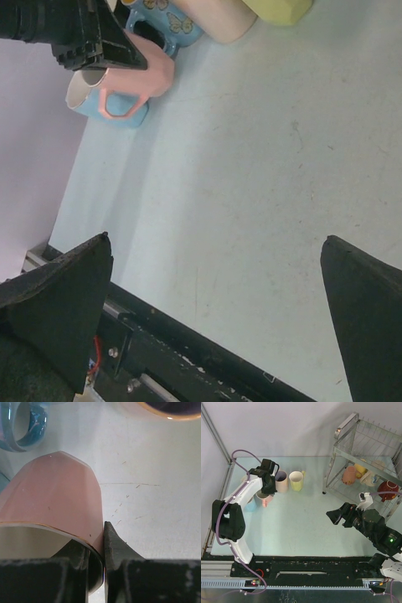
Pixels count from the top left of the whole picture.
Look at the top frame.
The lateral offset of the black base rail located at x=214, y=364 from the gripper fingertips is 0.5 centimetres left.
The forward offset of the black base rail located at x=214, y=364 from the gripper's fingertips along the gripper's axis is 3.3 centimetres.
